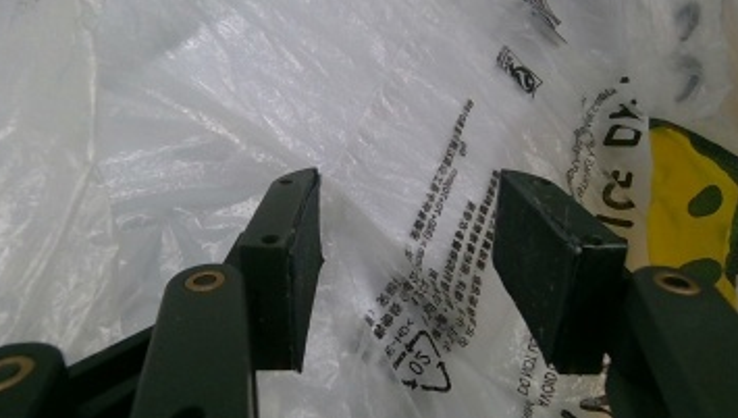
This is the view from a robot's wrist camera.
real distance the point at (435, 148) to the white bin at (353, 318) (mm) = not found
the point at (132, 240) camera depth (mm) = 101
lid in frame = false
